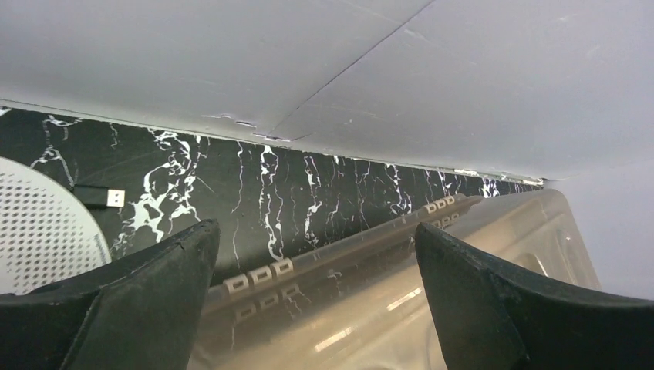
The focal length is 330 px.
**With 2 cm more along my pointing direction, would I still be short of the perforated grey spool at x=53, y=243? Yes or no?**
Yes.

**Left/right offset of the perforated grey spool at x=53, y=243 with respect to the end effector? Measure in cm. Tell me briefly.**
Should be 18.4 cm left.

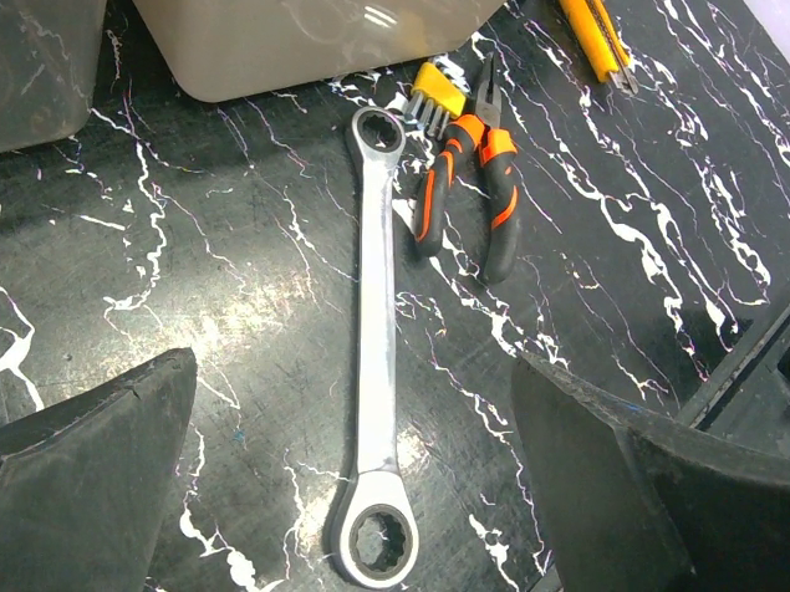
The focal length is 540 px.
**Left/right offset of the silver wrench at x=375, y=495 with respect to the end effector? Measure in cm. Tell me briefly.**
Should be 0.9 cm right.

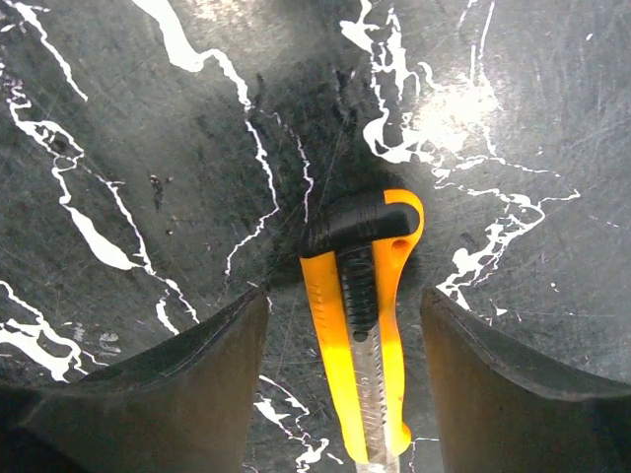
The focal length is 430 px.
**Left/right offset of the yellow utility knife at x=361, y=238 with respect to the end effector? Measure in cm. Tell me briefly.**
Should be 1.2 cm right.

